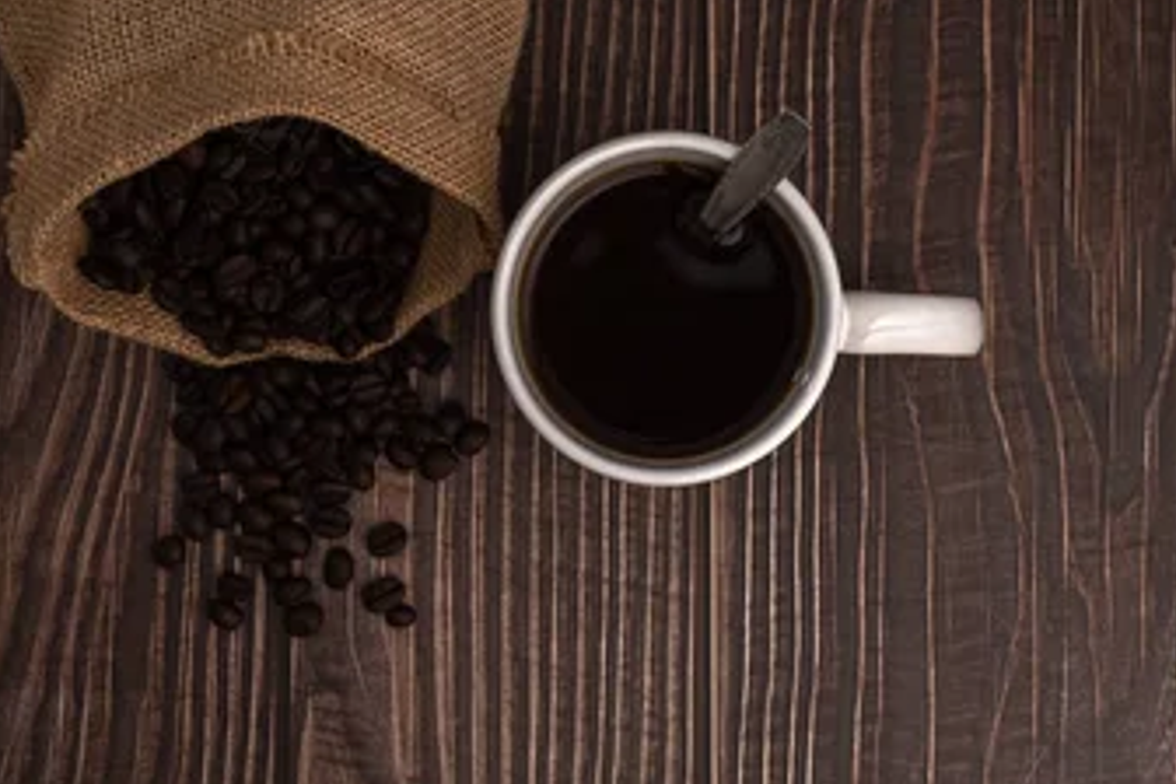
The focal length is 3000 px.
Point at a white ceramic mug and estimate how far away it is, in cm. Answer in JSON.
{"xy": [827, 313], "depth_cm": 71.2}
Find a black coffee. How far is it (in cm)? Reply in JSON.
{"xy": [666, 320], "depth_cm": 73.0}
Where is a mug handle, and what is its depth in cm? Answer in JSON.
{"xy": [911, 323], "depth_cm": 72.1}
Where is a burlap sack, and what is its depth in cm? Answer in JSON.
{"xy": [264, 15], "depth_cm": 72.7}
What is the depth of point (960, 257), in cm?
78.2
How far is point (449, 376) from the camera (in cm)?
77.3
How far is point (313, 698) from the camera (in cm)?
77.3
